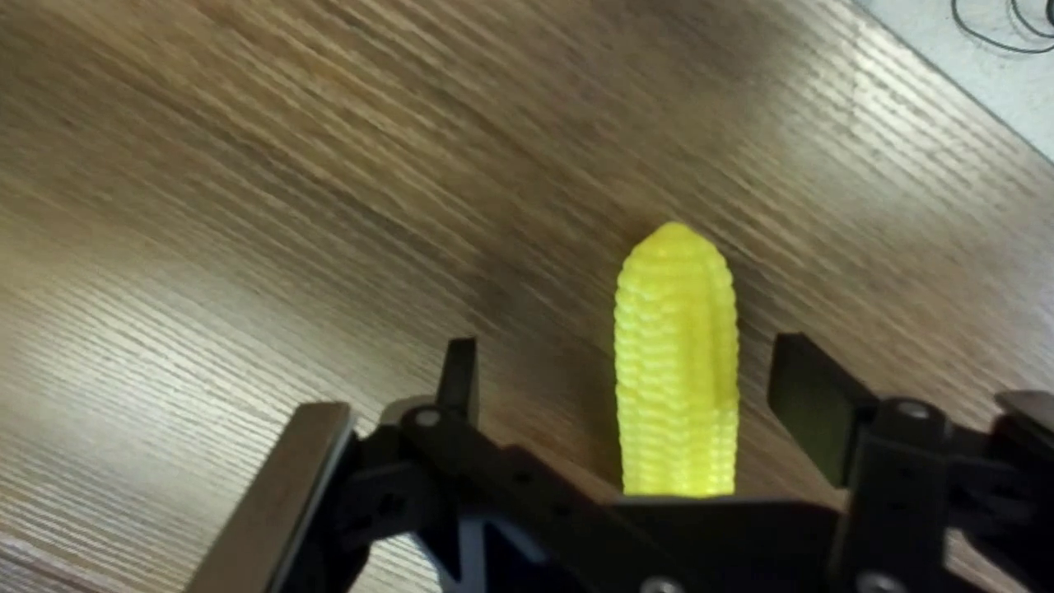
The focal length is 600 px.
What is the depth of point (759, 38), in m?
0.144
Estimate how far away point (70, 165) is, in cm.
16.0
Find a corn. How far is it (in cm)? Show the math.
Location: (678, 366)
Edge pixels: (614, 359), (738, 359)
Apparent size = 738 − 614 = 124 px
Actual size ≈ 3.0 cm
Distance = focal length × actual size / apparent size = 600 × 3.0 / 124 = 14.5 cm
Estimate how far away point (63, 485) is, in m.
0.198
